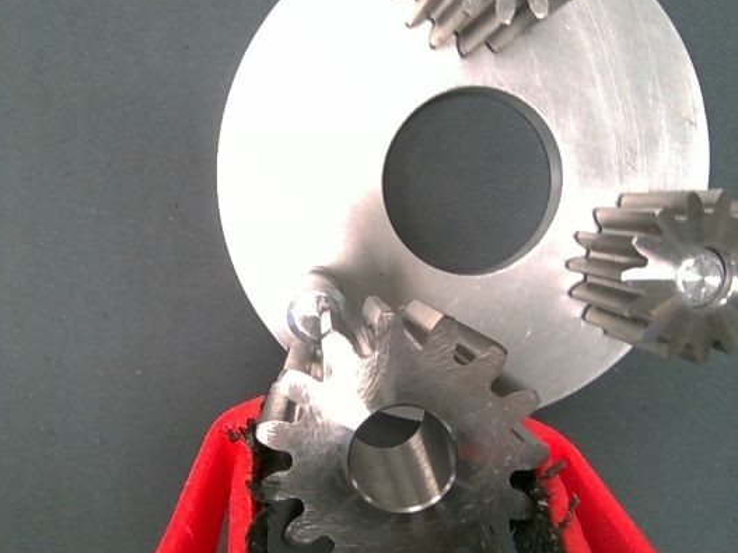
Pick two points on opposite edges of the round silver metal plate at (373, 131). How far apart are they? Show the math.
Physical size ~ 11.5 cm
Edge pixels: (228, 98), (628, 191)
Size in pixels = sqrt((628 - 228)**2 + (191 - 98)**2) = 411 px
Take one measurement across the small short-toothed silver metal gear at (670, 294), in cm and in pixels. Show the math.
Physical size ~ 4.1 cm
Edge pixels: (670, 192), (670, 356)
Size in pixels = 356 - 192 = 164 px
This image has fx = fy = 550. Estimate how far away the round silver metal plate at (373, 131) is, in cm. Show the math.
Distance = focal length * physical size / size in pixels = 550 * 11.5 / 411 = 15.4 cm
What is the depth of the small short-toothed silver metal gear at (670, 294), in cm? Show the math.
Distance = focal length * physical size / size in pixels = 550 * 4.1 / 164 = 13.8 cm
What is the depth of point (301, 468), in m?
0.077
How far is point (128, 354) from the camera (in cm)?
15.7
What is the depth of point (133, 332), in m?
0.156
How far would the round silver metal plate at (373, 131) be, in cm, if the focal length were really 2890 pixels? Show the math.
Distance = focal length * physical size / size in pixels = 2890 * 11.5 / 411 = 80.9 cm
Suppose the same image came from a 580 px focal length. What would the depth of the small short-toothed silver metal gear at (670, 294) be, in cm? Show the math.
Distance = focal length * physical size / size in pixels = 580 * 4.1 / 164 = 14.5 cm
